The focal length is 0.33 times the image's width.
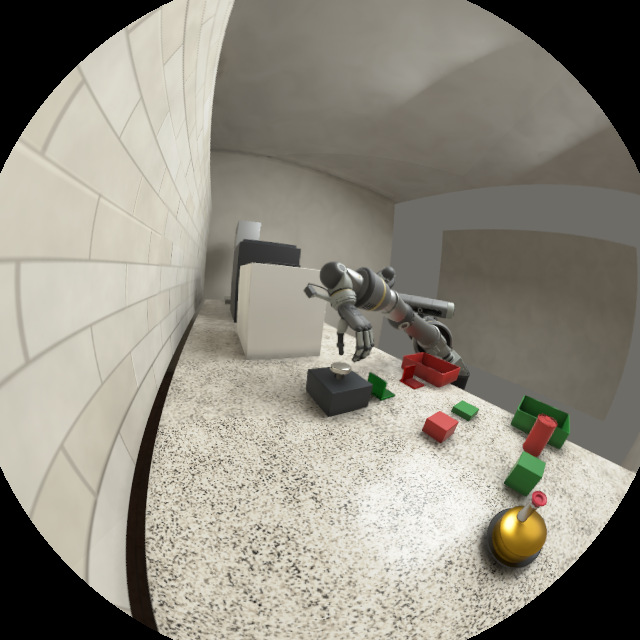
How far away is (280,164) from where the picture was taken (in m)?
2.09

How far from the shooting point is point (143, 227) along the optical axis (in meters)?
0.25

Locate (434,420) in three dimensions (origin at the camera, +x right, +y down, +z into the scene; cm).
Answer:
(23.4, 20.6, 35.7)

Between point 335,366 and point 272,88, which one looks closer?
point 335,366

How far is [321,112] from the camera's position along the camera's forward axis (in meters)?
1.18

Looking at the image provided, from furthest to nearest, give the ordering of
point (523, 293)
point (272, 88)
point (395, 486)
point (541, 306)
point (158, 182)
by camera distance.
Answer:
point (523, 293), point (541, 306), point (272, 88), point (158, 182), point (395, 486)

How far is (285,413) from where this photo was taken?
413mm

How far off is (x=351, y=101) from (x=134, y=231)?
1.82 meters

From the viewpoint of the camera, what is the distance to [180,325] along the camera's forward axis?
0.71 m

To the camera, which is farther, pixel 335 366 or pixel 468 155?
pixel 468 155

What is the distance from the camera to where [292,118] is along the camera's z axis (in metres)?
1.28

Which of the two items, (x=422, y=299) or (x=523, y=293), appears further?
(x=523, y=293)

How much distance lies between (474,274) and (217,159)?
180.82 inches

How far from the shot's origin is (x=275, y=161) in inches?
80.97

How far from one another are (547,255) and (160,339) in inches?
179.56

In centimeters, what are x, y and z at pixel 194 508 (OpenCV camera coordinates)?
(-15.7, 23.6, 15.6)

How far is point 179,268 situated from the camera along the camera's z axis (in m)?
0.63

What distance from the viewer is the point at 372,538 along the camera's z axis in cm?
15.1

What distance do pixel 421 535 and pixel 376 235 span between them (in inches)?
129.40

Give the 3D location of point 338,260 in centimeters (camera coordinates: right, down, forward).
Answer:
(24.8, -79.6, 275.7)

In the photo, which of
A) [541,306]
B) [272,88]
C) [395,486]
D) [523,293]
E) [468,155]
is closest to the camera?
[395,486]

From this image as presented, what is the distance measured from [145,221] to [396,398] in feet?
2.25

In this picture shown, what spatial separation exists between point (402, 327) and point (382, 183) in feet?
8.81
